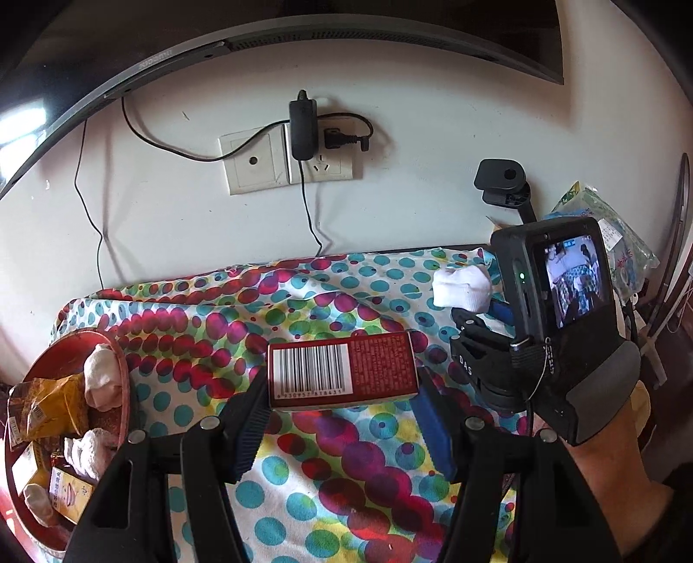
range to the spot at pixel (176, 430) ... 8 inches
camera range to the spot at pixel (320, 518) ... 6 inches
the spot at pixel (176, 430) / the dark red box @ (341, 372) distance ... 8 inches
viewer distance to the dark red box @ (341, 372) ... 4 inches
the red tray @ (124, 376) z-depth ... 8 inches
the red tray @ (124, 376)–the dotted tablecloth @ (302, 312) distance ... 9 inches
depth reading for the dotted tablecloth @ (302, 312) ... 12 inches
